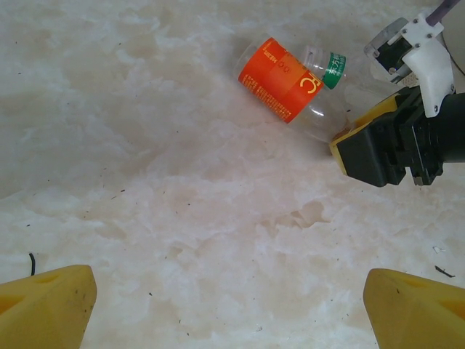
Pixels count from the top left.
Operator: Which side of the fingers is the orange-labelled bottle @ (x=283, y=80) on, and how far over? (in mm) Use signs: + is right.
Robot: 54
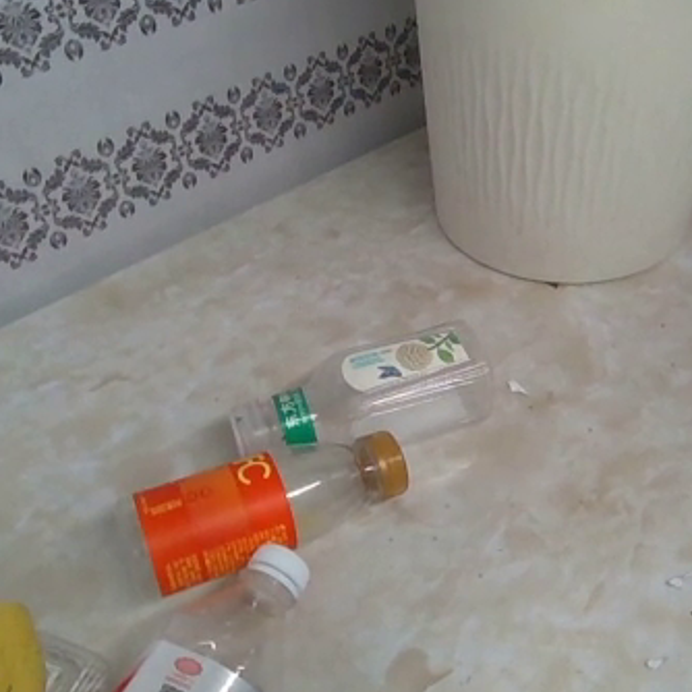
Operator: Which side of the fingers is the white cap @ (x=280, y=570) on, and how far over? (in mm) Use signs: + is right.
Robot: -83
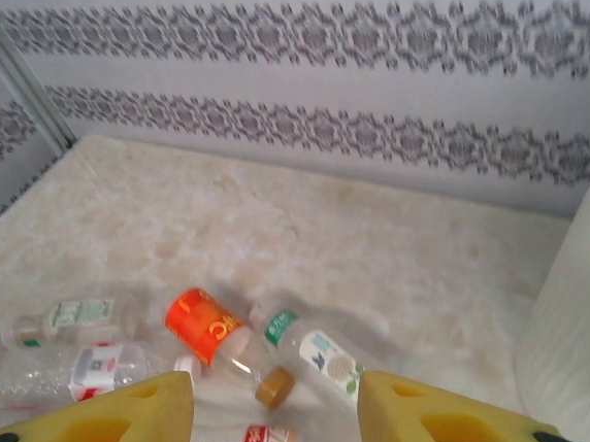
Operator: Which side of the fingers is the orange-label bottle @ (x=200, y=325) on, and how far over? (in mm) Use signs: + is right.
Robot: -74
